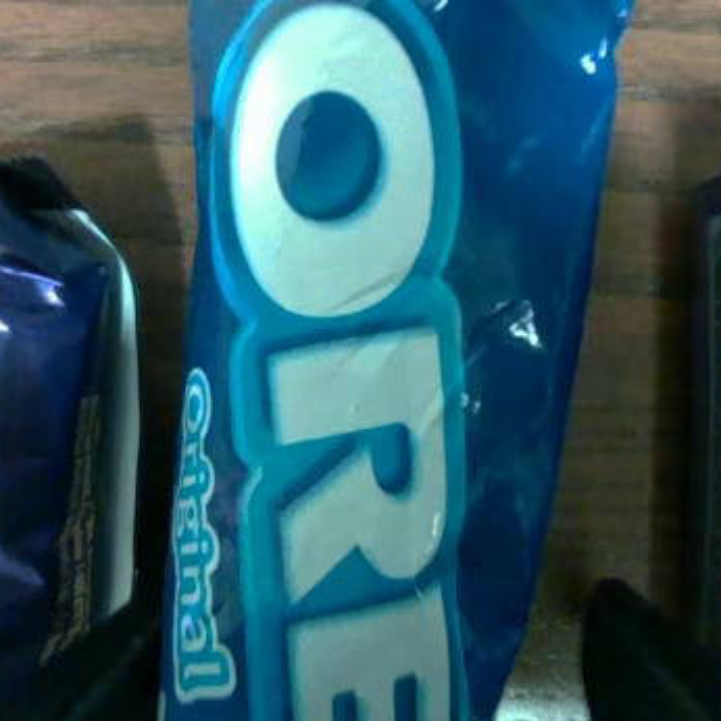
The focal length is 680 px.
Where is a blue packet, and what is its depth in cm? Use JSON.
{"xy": [407, 117], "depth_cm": 5.9}
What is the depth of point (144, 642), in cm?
7.5
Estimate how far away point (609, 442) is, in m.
0.099
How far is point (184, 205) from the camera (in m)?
0.098
